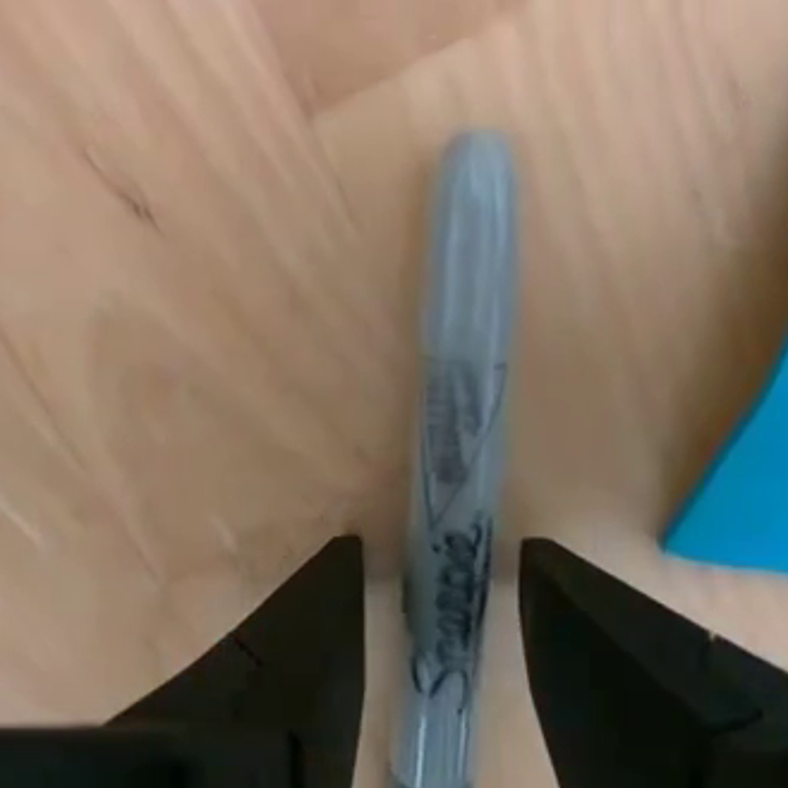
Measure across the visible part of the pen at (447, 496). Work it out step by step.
Real span ≈ 1.1 cm
Edge pixels: (413, 494), (496, 500)
Apparent span = √((496 − 413)² + (500 − 494)²) = 83 px
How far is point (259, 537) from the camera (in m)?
0.107
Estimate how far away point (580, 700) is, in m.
0.081
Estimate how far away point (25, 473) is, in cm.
10.2
